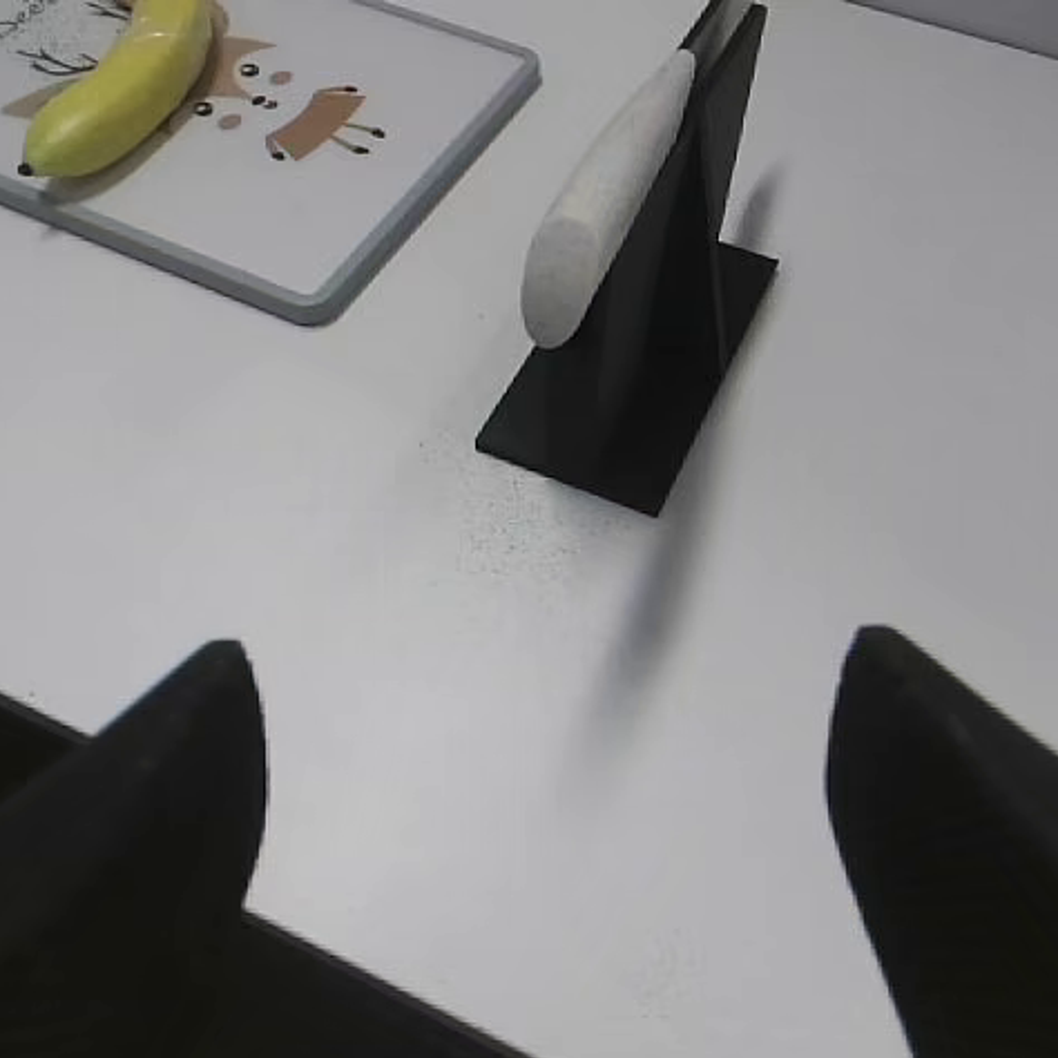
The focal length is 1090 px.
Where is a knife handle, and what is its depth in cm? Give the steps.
Pixel: (585, 228)
Edge pixels: (571, 176), (638, 211)
Apparent span = √((638 - 571)² + (211 - 176)²) = 76 px
True span ≈ 2.1 cm
Distance from the camera = focal length · true span / apparent span = 1090 · 2.1 / 76 = 30.1 cm
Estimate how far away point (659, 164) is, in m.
0.327
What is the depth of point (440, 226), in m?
0.511
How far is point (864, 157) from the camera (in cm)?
55.1
